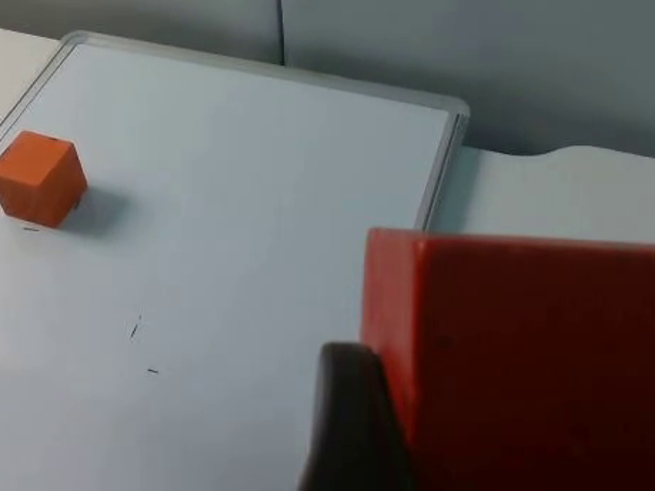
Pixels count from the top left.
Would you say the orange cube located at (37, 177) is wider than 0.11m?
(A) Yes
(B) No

B

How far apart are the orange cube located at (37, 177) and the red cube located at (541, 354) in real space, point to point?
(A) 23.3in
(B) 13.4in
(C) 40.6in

A

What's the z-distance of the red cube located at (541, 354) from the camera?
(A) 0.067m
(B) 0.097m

B

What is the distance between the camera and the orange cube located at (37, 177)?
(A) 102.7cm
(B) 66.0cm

B

